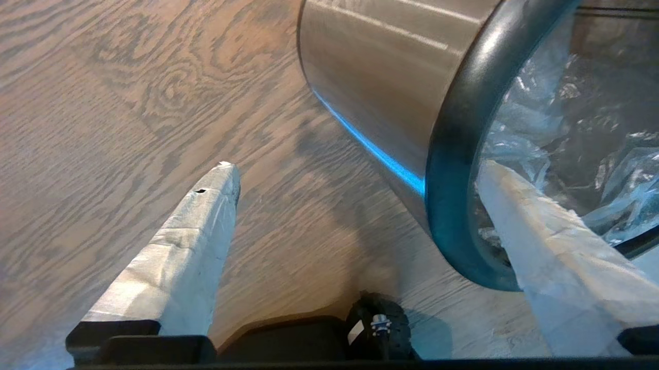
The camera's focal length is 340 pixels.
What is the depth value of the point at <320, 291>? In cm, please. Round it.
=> About 63 cm
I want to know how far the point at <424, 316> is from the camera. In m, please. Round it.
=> About 0.74 m
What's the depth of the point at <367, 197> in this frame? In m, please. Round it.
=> About 0.55 m
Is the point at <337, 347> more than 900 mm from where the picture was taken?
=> No
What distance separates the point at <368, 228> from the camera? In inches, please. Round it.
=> About 23 in
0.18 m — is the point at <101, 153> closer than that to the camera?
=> No
